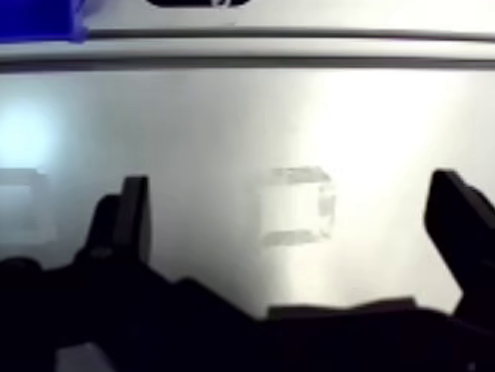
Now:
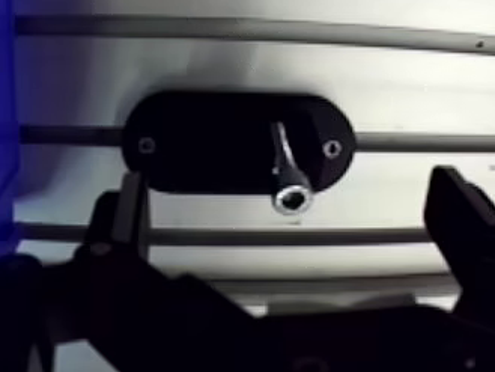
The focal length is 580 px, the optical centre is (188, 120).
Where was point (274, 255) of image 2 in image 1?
[222, 42]
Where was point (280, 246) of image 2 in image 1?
[225, 37]
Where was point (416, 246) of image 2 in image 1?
[305, 39]
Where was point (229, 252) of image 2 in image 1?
[197, 41]
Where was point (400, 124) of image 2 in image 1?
out of view
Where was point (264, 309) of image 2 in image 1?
[218, 73]
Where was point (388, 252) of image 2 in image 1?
[287, 42]
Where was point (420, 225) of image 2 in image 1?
[304, 26]
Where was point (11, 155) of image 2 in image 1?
out of view
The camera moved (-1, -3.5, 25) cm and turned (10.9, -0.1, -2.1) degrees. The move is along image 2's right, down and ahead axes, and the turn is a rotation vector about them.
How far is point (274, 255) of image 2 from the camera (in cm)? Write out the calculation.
Same point in image 1: (222, 42)
Lens distortion: small
Corrected for the turn = (222, 42) rotated by (-10.9, 0.1, 2.1) degrees = (224, 154)
Disparity in y = 154 − 255 = -101 px
Pixels from centre = 154 − 120 = 34 px
Depth = (focal length × move down − pixels from centre × move ahead) / disparity = (580 × (-3.5) − 34 × 25) / (-101) = (-2030 − 850) / (-101) = -2880 / (-101) = 28.5 cm
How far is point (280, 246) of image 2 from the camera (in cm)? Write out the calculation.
Same point in image 1: (225, 37)
Lens distortion: small
Corrected for the turn = (225, 37) rotated by (-10.9, 0.1, 2.1) degrees = (227, 149)
Disparity in y = 149 − 246 = -97 px
Pixels from centre = 149 − 120 = 29 px
Depth = (focal length × move down − pixels from centre × move ahead) / disparity = (580 × (-3.5) − 29 × 25) / (-97) = (-2030 − 725) / (-97) = -2755 / (-97) = 28.4 cm
